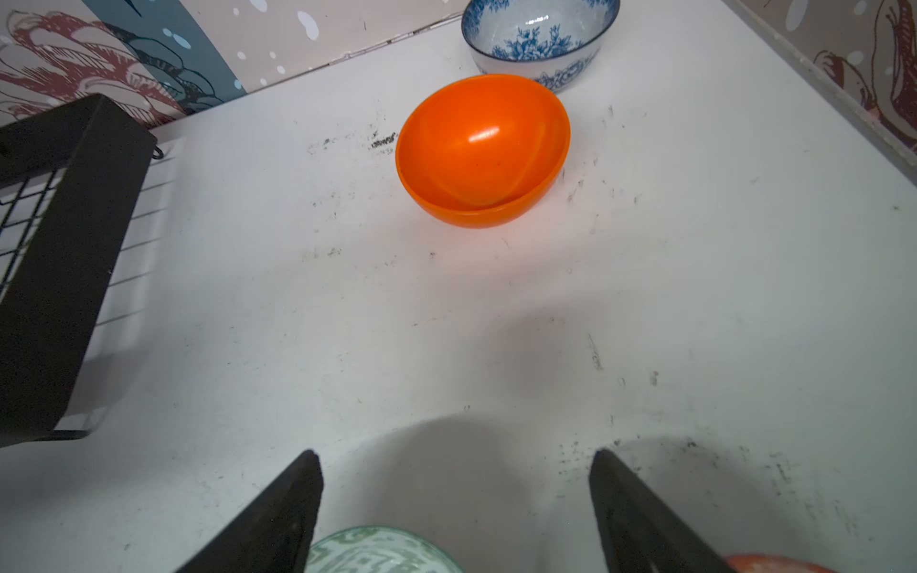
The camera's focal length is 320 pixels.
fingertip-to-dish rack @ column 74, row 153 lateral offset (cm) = 31.0 left
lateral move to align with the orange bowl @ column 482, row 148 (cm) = 1.7 right
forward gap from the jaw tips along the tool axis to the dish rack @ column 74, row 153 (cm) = 21.0
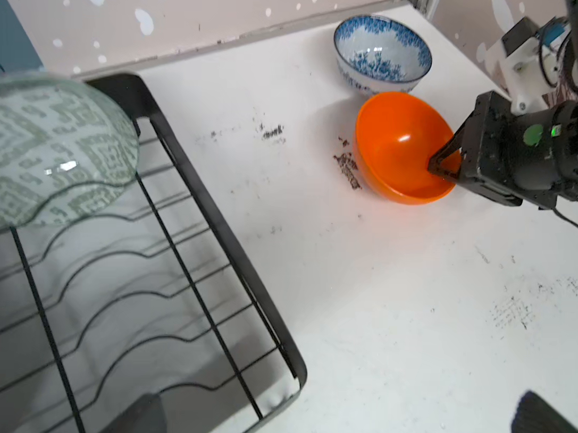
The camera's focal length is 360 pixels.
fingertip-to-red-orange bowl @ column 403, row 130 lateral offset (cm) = 7.4 right
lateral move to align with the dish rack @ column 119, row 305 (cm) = 16.6 left
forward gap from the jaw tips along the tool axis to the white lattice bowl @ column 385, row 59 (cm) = 44.0
